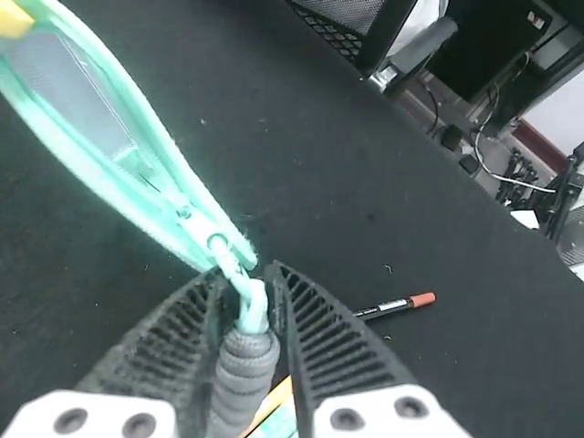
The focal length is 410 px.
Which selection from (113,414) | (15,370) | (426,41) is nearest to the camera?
(113,414)

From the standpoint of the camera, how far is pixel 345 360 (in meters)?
0.090

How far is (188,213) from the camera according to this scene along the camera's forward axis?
0.142m

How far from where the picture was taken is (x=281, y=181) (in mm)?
390

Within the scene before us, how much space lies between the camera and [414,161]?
449 mm

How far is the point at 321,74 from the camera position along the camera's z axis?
46.8cm

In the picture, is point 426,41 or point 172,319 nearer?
point 172,319

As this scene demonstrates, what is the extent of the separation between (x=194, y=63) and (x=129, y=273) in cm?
22.7

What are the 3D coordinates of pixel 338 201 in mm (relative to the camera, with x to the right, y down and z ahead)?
(50, -13, 399)

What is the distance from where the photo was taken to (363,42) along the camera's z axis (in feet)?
2.317

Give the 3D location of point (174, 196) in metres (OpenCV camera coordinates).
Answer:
(-0.039, -0.006, 0.145)

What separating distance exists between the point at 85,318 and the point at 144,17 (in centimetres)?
30.8

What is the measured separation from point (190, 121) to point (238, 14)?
167mm

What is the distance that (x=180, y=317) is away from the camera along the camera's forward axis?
3.97 inches

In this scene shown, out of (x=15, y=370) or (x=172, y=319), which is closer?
(x=172, y=319)

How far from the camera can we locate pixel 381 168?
43.2 centimetres

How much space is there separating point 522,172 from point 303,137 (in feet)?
5.456

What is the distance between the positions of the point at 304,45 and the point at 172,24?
147 millimetres

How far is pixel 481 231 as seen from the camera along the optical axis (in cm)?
43.2

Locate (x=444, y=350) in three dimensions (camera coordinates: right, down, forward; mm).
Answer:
(138, 119, 363)

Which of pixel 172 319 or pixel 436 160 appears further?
pixel 436 160

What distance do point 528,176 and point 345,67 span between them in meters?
1.592

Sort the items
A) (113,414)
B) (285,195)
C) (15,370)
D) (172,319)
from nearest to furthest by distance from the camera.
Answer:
(113,414), (172,319), (15,370), (285,195)
